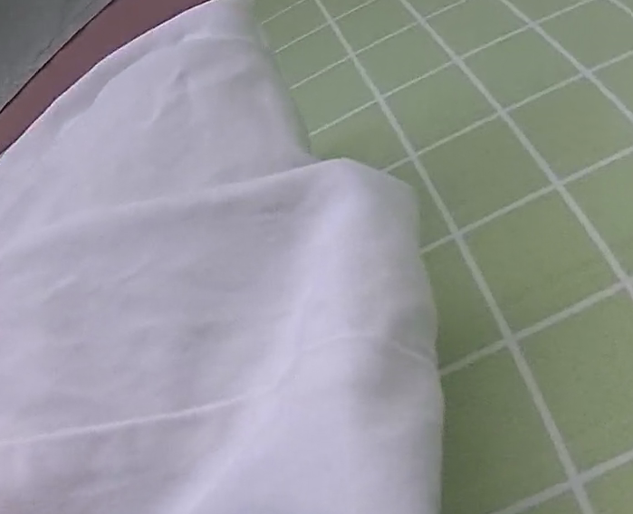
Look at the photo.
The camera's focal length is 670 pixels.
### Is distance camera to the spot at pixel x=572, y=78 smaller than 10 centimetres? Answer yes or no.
No.

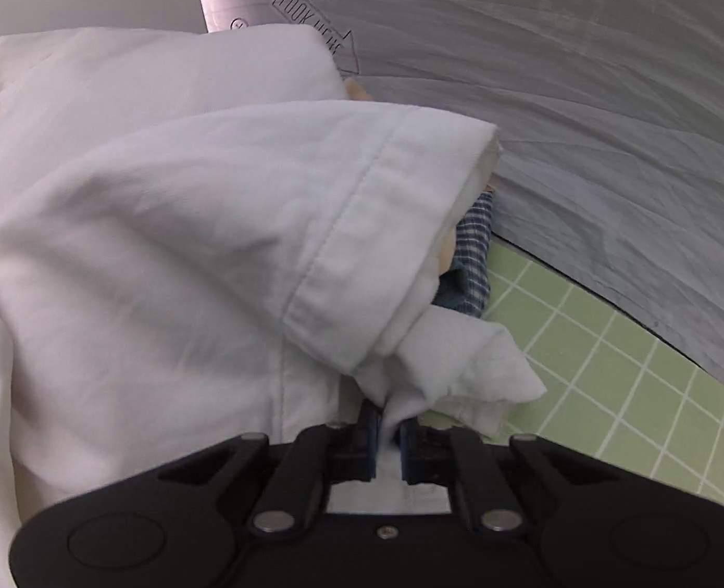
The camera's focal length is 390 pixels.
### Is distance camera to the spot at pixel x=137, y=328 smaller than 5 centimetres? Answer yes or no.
No.

